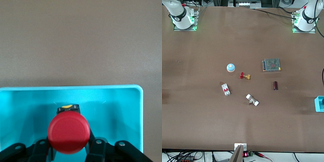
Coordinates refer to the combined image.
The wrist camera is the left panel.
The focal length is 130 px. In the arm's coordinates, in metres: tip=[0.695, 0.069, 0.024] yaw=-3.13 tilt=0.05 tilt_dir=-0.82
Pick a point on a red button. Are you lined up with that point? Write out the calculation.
Red button: at (68, 134)
Going straight down, the gripper lands at: (71, 131)
Error right in the picture ≈ 0.002 m
Error up in the picture ≈ 0.018 m (as if seen from straight overhead; perspective puts the point's pixel below the landing spot)
Picture right, in the arm's axes = (cos(yaw), sin(yaw)) = (cos(-3.13), sin(-3.13)) = (-1.000, -0.012)
Picture up, in the arm's axes = (-sin(yaw), cos(yaw)) = (0.012, -1.000)
Move = error right * picture right + error up * picture up = 0.002 * (-1.000, -0.012) + 0.018 * (0.012, -1.000) = (-0.002, -0.018) m
Target = tip + move = (0.695, 0.069) + (-0.002, -0.018) = (0.693, 0.051) m
Distance to move = sqrt((-0.002)^2 + (-0.018)^2) = 0.018 m
Lined up (within 0.02 m)? 0.018 < 0.02, so yes
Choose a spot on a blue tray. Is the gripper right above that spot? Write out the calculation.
Blue tray: at (119, 101)
Going straight down, the gripper lands at: (71, 131)
Error right in the picture ≈ 0.065 m
Error up in the picture ≈ 0.034 m
Picture right, in the arm's axes = (cos(yaw), sin(yaw)) = (cos(-3.13), sin(-3.13)) = (-1.000, -0.012)
Picture up, in the arm's axes = (-sin(yaw), cos(yaw)) = (0.012, -1.000)
Move = error right * picture right + error up * picture up = 0.065 * (-1.000, -0.012) + 0.034 * (0.012, -1.000) = (-0.065, -0.035) m
Target = tip + move = (0.695, 0.069) + (-0.065, -0.035) = (0.630, 0.034) m
Distance to move = sqrt((-0.065)^2 + (-0.035)^2) = 0.074 m
Lined up (within 0.02 m)? 0.074 >= 0.02, so no
